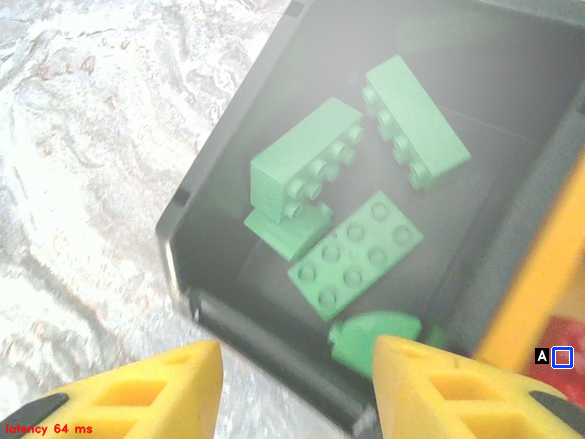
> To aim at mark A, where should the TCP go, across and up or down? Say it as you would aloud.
Right: four inches, then down: two inches.
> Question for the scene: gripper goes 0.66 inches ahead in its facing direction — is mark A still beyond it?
Yes.
